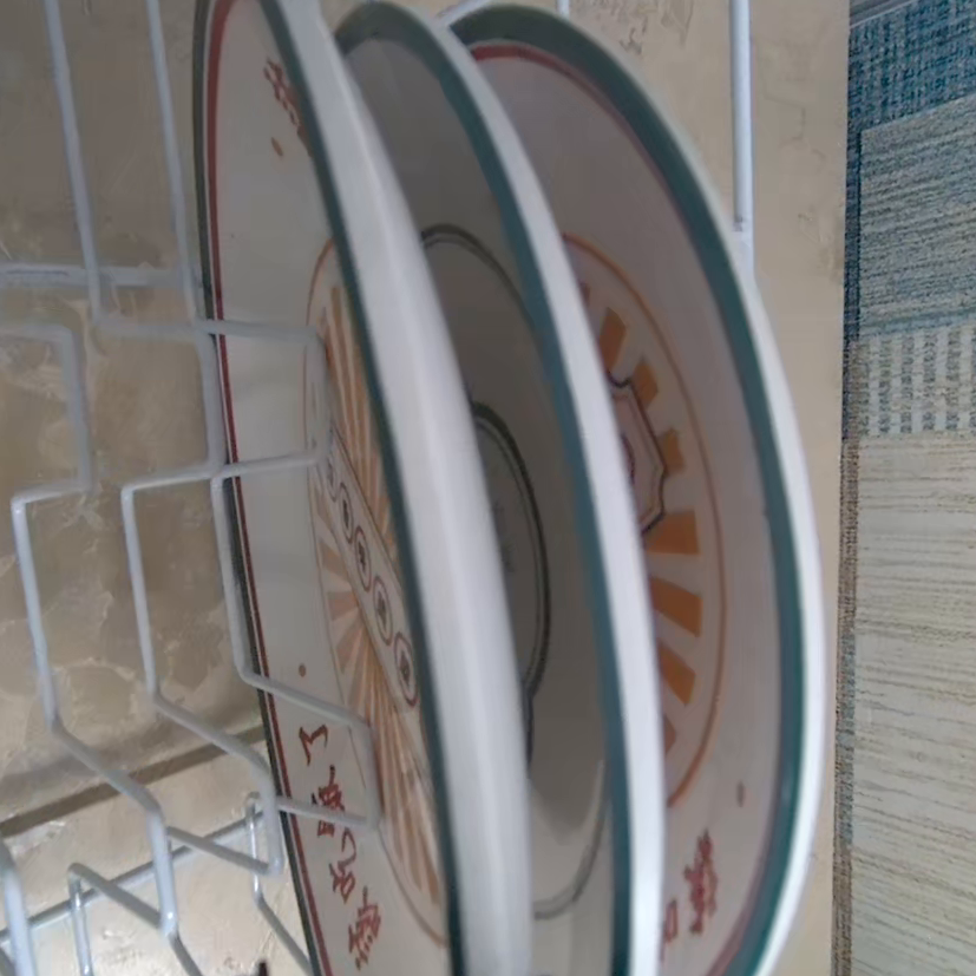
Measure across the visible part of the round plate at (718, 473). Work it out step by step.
True span ≈ 12.2 cm
Edges: (590, 37), (769, 972)
Apparent span = √((769 − 590)² + (972 − 37)²) = 952 px
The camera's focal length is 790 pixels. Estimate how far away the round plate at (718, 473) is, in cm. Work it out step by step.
Depth = focal length × true span ÷ apparent span = 790 × 12.2 ÷ 952 = 10.1 cm
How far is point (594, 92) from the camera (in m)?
0.11
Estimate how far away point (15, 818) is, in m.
0.21
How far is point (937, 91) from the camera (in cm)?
50.7
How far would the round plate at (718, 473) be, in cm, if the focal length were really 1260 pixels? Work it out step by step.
Depth = focal length × true span ÷ apparent span = 1260 × 12.2 ÷ 952 = 16.1 cm
